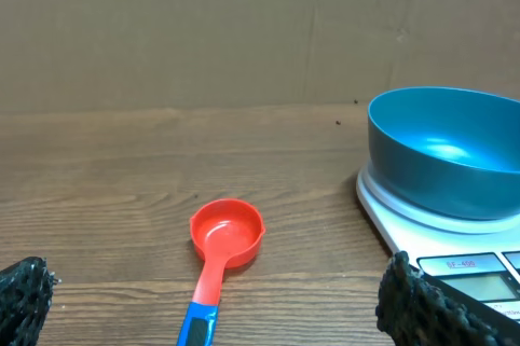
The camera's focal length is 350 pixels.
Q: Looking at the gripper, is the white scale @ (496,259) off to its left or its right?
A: Right
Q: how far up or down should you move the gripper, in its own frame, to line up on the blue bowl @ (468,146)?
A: Down by 0.086 m
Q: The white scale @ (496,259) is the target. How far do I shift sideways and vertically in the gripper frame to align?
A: Right by 0.223 m, down by 0.127 m
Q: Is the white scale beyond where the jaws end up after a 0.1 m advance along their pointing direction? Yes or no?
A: Yes
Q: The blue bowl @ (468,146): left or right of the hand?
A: Right
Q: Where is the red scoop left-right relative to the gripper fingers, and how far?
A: Right by 0.007 m
